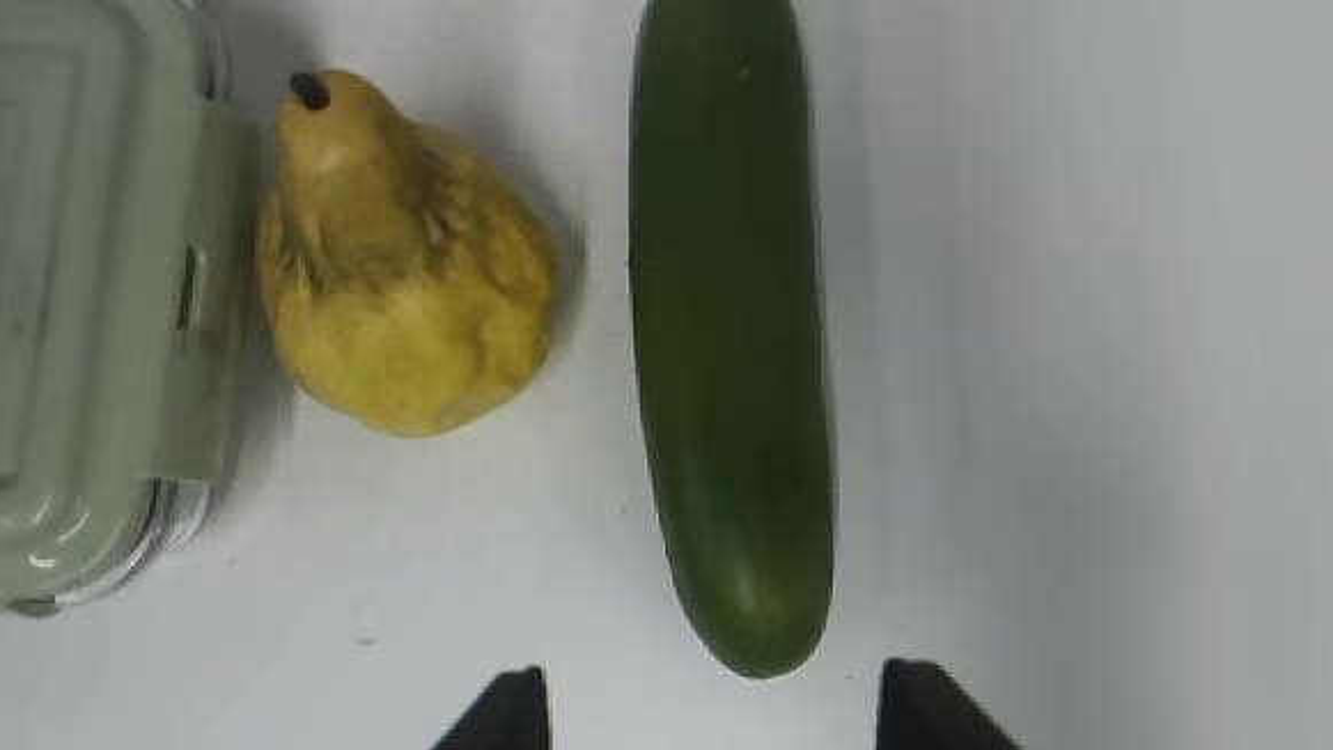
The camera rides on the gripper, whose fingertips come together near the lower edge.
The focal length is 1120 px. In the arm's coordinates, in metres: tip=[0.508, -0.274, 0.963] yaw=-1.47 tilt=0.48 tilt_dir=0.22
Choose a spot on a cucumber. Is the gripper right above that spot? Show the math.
Cucumber: at (726, 319)
Where the gripper would land: (736, 648)
Error right in the image ≈ -0.001 m
Error up in the image ≈ 0.076 m
Image right, in the arm's axes = (cos(yaw), sin(yaw)) = (cos(-1.47), sin(-1.47)) = (0.101, -0.995)
Image up, in the arm's axes = (-sin(yaw), cos(yaw)) = (0.995, 0.101)
Move = error right · image right + error up · image up = -0.001 · (0.101, -0.995) + 0.076 · (0.995, 0.101) = (0.076, 0.009) m
Goal = tip + move = (0.508, -0.274) + (0.076, 0.009) = (0.584, -0.265) m
Distance to move = √(0.076² + 0.009²) = 0.077 m
Lined up (within 0.02 m)? 0.077 ≥ 0.02, so no
